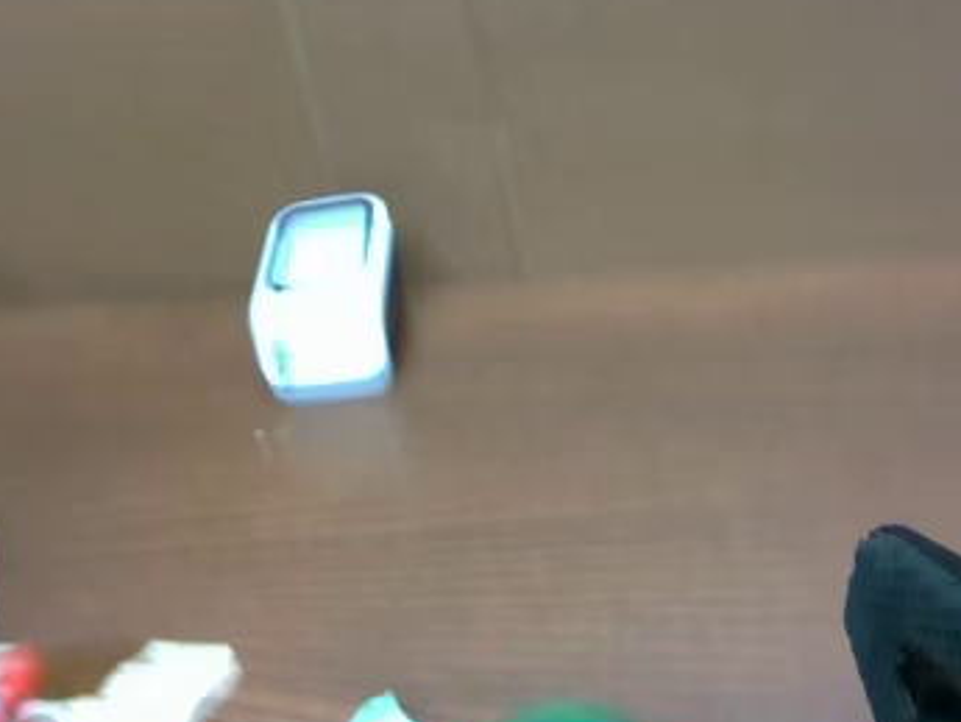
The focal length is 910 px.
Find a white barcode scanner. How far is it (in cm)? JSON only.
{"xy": [321, 299], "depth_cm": 58.6}
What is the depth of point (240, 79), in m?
0.70
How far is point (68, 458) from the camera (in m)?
0.60
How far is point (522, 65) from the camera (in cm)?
62.5
